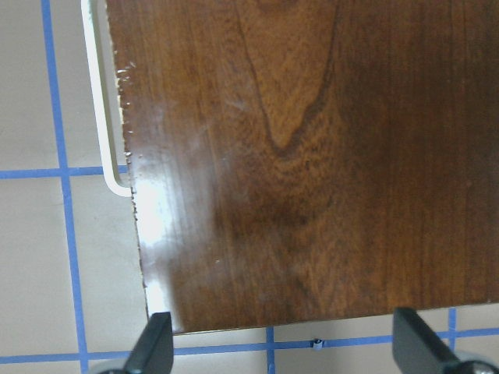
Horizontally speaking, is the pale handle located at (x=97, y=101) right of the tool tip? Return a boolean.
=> False
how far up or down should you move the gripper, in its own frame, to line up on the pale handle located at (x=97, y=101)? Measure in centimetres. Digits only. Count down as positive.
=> -11.0
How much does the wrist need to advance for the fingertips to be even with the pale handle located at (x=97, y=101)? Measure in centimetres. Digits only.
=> 12.9
